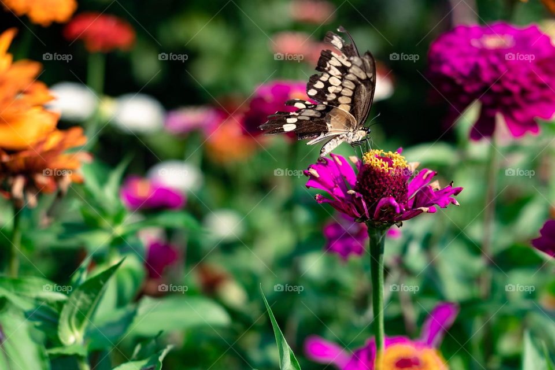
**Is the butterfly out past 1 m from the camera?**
no

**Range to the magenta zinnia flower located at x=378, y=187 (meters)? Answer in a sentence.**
The magenta zinnia flower located at x=378, y=187 is at a depth of 0.411 m.

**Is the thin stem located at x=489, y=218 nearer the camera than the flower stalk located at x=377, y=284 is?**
no

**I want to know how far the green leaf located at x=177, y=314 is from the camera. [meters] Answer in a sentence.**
From the lens, the green leaf located at x=177, y=314 is about 0.498 m away.

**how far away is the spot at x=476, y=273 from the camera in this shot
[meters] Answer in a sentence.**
The distance from the camera to the spot at x=476, y=273 comes out to 0.595 m.

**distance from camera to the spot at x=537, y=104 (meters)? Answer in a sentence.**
By my estimate, the spot at x=537, y=104 is 0.531 m from the camera.

